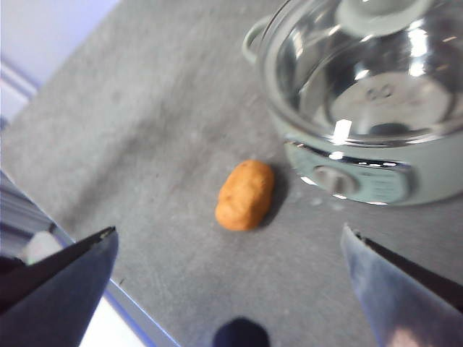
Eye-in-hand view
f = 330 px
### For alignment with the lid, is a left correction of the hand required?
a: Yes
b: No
b

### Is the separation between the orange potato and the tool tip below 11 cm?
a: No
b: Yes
a

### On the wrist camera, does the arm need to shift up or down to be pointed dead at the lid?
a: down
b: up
b

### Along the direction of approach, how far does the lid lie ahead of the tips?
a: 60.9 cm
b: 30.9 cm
b

